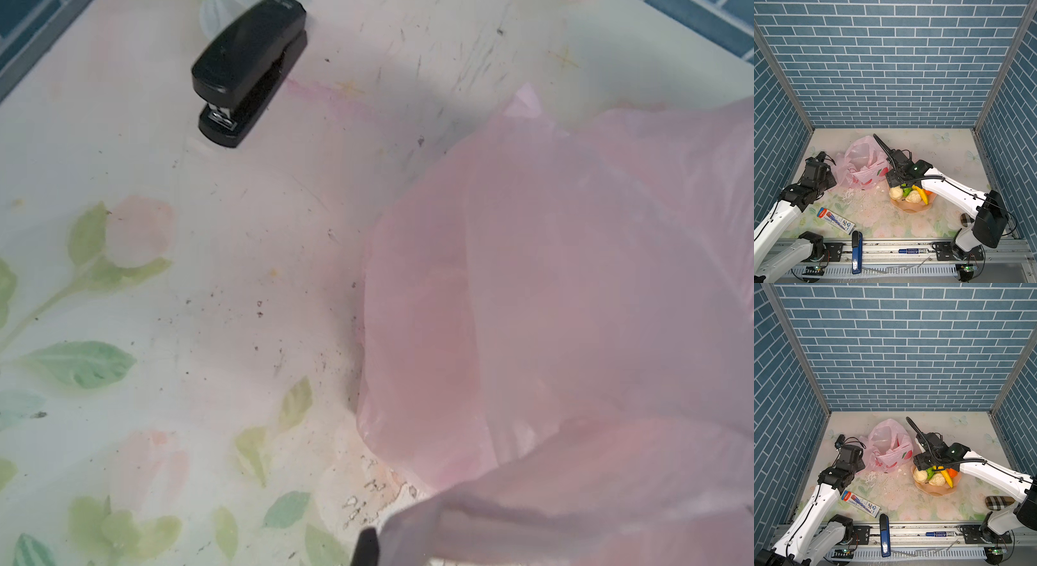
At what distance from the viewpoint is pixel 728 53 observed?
441mm

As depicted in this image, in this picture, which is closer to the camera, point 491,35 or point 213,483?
point 213,483

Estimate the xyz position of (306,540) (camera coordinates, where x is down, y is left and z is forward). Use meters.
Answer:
(0.135, 0.039, 0.236)

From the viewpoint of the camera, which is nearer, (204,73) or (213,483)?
(213,483)

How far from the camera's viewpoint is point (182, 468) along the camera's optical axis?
235 mm

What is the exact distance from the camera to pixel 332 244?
0.291m

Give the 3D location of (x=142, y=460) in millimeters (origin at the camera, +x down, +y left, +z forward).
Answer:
(91, 128, 233)

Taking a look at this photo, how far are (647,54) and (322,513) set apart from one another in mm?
466

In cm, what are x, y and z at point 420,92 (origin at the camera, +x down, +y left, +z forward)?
(-14.0, -3.4, 34.5)

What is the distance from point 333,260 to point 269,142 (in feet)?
0.306

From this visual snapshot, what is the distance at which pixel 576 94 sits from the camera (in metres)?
0.380

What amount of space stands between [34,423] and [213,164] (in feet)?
0.569

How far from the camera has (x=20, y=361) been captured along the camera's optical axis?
0.236 m

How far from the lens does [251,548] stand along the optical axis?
230 millimetres

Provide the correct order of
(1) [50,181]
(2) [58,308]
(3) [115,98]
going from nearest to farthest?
(2) [58,308]
(1) [50,181]
(3) [115,98]

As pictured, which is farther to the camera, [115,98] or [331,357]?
[115,98]

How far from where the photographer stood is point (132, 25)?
314 mm

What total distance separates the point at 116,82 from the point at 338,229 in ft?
0.586

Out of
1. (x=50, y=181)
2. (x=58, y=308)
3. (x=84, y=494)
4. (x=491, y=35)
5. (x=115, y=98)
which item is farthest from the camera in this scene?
(x=491, y=35)

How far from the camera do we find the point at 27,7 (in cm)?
33.7

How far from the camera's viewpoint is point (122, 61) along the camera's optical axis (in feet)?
0.997

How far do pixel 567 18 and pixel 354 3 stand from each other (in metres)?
0.201

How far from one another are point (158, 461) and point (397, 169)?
0.232 metres
